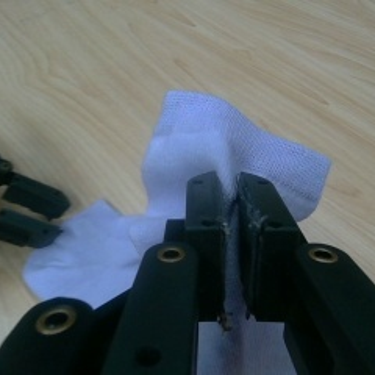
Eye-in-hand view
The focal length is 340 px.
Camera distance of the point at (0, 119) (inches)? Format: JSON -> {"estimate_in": 12.2}
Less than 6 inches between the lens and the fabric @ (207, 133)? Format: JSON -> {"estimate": true}
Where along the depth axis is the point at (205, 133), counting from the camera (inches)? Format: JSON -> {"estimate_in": 3.9}
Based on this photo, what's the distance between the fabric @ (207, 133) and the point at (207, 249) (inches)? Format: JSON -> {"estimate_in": 1.5}
